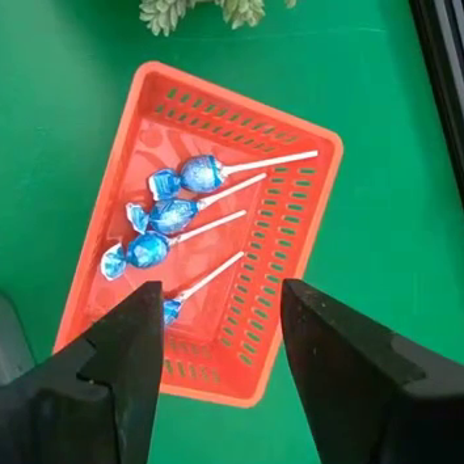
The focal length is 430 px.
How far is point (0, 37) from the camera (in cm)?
22.9
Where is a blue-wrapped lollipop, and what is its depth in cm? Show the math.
Pixel: (202, 176)
Edges: (148, 183), (316, 155)
Size in pixels = sqrt((316 - 148)**2 + (183 - 155)**2) = 170 px
Actual size ~ 9.4 cm
Depth = focal length * actual size / size in pixels = 430 * 9.4 / 170 = 23.8 cm
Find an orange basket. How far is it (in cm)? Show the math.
Pixel: (188, 118)
Edges: (96, 207), (302, 273)
Size in pixels = sqrt((302 - 96)**2 + (273 - 207)**2) = 216 px
Actual size ~ 11.2 cm
Depth = focal length * actual size / size in pixels = 430 * 11.2 / 216 = 22.3 cm
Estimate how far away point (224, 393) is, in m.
0.226
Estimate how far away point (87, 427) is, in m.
0.046
